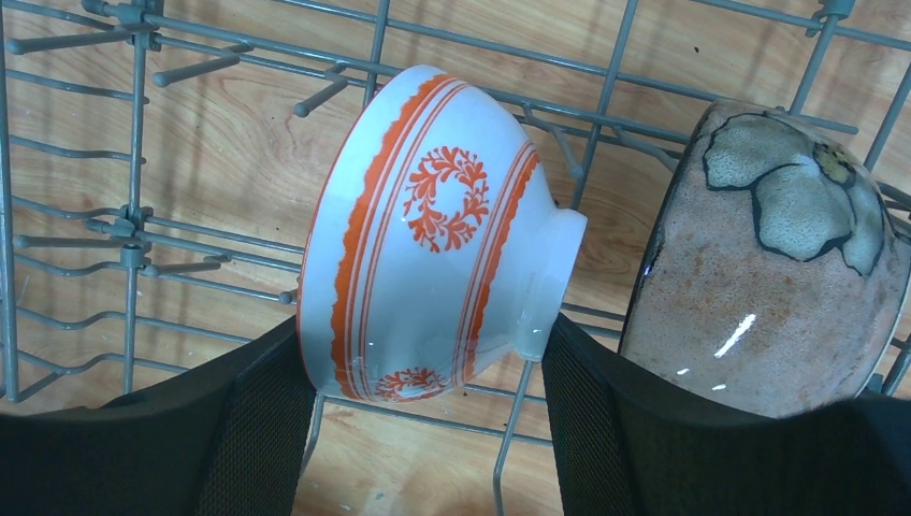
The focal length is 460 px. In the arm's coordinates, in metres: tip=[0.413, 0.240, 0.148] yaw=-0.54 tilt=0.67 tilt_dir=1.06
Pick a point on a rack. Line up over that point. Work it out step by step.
Rack: at (125, 24)
Spot straight below the gripper: (432, 316)
Offset right in the image ≈ -0.142 m
Offset up in the image ≈ 0.108 m
Image right, in the arm's axes = (cos(yaw), sin(yaw)) = (cos(-0.54), sin(-0.54)) = (0.858, -0.514)
Image up, in the arm's axes = (-sin(yaw), cos(yaw)) = (0.514, 0.858)
Move = offset right × image right + offset up × image up = -0.142 × (0.858, -0.514) + 0.108 × (0.514, 0.858) = (-0.066, 0.166) m
Goal = tip + move = (0.413, 0.240) + (-0.066, 0.166) = (0.347, 0.406) m
Distance to move = √((-0.066)² + 0.166²) = 0.179 m
Lined up to begin with (within 0.02 m)? 0.179 ≥ 0.02, so no
